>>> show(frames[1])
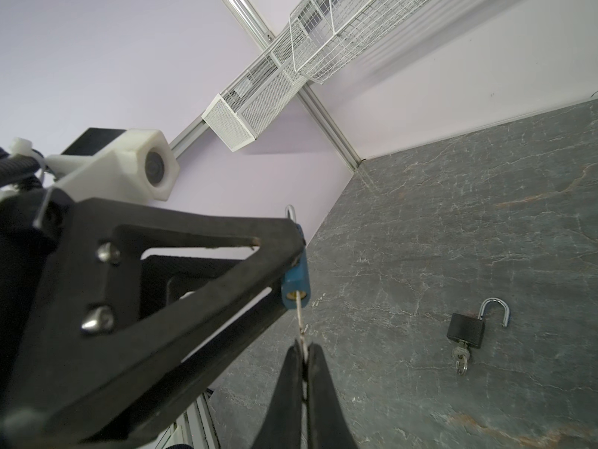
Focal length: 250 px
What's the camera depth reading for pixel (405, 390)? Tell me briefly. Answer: 30.1 centimetres.
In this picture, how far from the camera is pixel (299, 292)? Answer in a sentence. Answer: Its depth is about 9.7 centimetres.
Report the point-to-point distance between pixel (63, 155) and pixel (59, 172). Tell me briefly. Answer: roughly 0.9 centimetres
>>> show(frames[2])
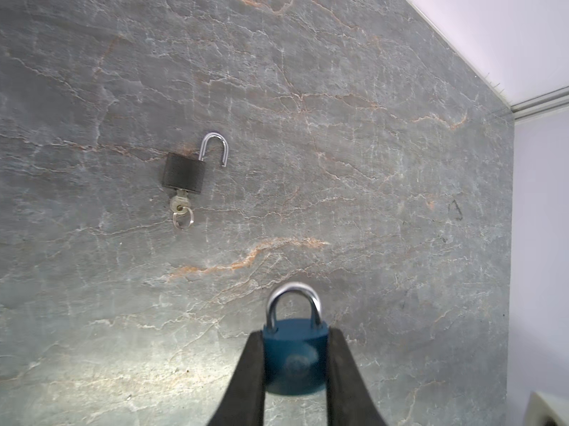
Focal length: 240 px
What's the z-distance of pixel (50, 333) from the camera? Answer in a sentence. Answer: It's roughly 17.7 centimetres from the lens.
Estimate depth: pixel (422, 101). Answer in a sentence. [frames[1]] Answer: That's 55.8 centimetres.
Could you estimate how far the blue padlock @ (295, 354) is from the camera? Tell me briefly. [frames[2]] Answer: Maybe 8.1 centimetres.
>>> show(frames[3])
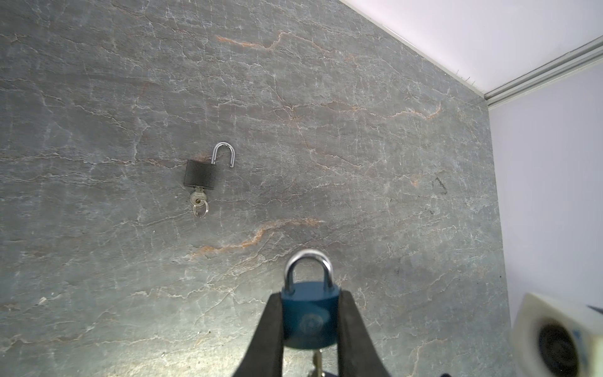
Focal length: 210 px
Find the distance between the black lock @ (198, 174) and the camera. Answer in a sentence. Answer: It's 24.5 centimetres away.
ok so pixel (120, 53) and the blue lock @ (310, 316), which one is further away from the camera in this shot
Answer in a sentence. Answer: Pixel (120, 53), it's more distant.
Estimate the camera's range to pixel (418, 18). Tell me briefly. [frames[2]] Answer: 40.7 centimetres or so.
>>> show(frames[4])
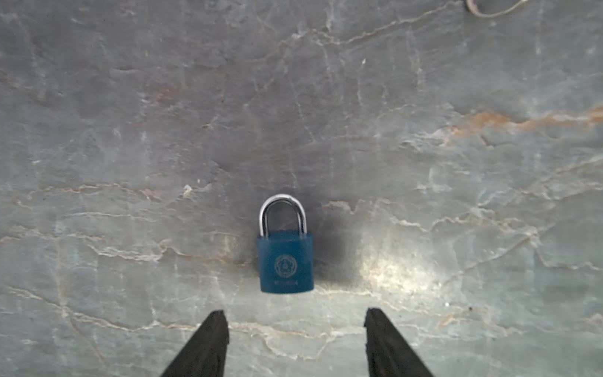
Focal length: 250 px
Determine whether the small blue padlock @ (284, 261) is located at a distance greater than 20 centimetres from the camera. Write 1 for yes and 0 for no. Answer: 0
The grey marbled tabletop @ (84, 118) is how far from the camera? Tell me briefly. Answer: Roughly 10.8 centimetres from the viewpoint.
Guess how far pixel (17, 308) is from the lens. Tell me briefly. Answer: About 12.9 centimetres.
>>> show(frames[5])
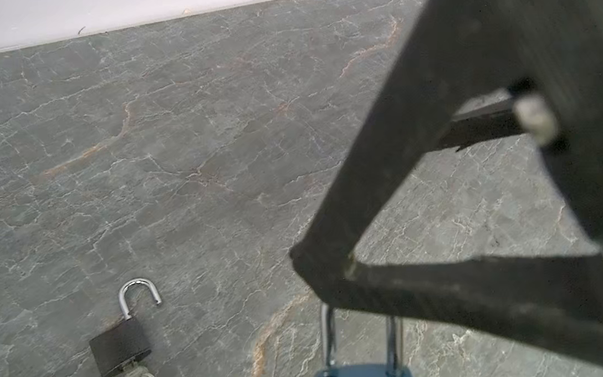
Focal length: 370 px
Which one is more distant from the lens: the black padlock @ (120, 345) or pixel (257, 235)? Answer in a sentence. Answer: Pixel (257, 235) sits farther back.
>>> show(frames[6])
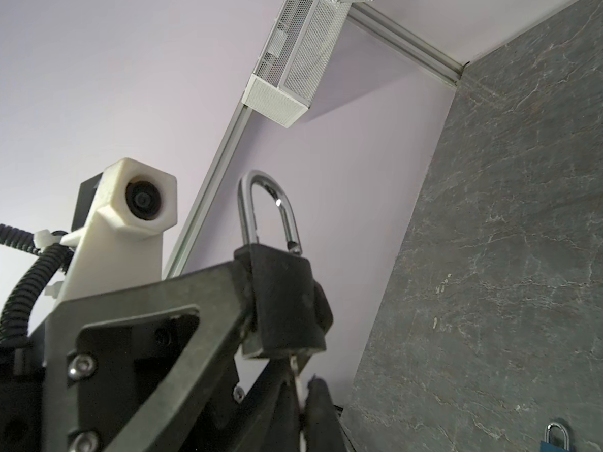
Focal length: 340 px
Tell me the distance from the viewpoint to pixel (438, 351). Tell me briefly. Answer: Estimated at 48.7 centimetres.
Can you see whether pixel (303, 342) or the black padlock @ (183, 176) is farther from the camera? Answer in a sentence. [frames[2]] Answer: That would be the black padlock @ (183, 176).
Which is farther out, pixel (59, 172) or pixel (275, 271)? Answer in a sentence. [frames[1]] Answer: Pixel (59, 172) is more distant.
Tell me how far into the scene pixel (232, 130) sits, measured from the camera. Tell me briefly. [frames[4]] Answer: Roughly 10.8 centimetres from the viewpoint.
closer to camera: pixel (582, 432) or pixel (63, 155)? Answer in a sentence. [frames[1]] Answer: Pixel (63, 155) is closer.
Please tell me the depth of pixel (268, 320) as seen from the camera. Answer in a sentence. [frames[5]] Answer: It's 30.8 centimetres away.
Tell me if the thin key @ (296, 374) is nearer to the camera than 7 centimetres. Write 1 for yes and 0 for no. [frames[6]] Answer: 0
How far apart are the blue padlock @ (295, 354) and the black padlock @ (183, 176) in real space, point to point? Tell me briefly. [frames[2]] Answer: Straight line: 17.6 centimetres.
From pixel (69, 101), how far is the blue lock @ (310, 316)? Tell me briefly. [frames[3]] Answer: About 30.6 centimetres, straight-line.
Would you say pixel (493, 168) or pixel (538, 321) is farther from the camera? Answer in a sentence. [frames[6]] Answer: It would be pixel (493, 168).
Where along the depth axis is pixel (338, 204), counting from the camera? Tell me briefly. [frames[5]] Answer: About 6.9 centimetres from the camera.
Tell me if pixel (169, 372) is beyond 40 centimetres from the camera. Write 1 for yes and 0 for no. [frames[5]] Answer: 0
